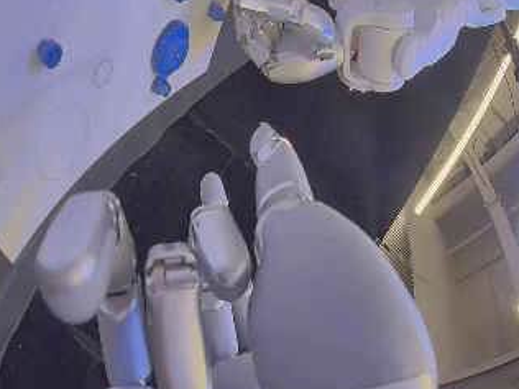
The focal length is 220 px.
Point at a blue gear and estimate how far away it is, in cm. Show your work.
Location: (169, 51)
Edges: (162, 76), (180, 22)
Apparent size = √((180 - 162)² + (76 - 22)²) = 57 px
True size ≈ 5.8 cm
Depth = focal length × true size / apparent size = 220 × 5.8 / 57 = 22.4 cm
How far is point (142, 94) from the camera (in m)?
0.232
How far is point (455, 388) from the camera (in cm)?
132.3
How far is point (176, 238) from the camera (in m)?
0.748
